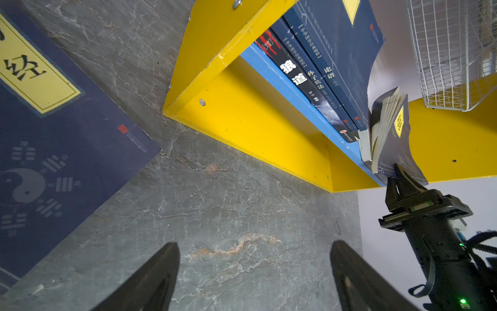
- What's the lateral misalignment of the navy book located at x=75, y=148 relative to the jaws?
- left 0.145 metres
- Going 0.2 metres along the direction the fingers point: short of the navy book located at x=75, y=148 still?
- no
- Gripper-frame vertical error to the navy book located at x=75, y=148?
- up 0.026 metres
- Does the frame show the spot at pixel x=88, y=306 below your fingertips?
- yes
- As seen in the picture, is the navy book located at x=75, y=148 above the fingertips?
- yes
